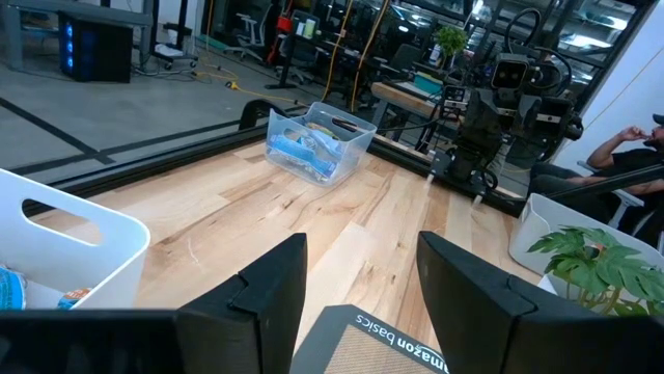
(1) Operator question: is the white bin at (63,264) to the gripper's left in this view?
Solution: yes
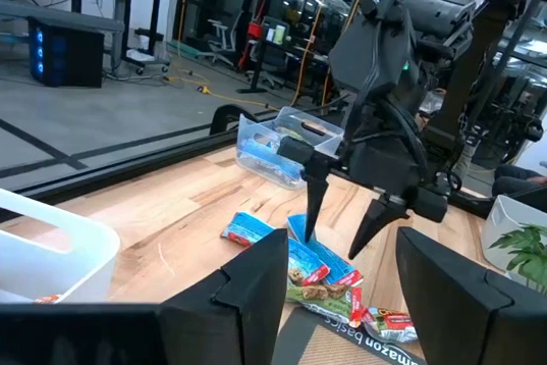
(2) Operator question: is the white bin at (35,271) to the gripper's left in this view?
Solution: yes
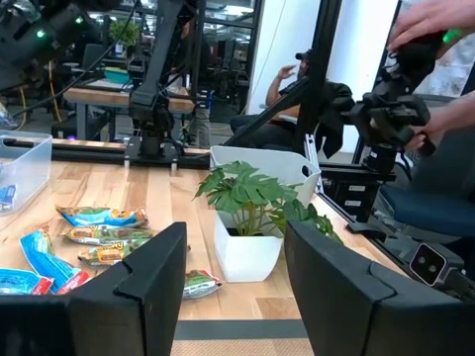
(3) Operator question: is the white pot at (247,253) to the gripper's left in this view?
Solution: no
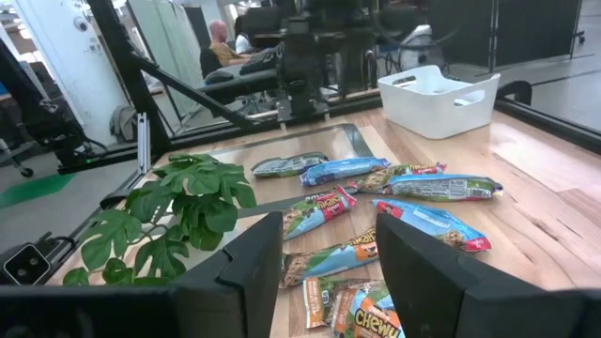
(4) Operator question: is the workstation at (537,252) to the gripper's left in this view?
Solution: no
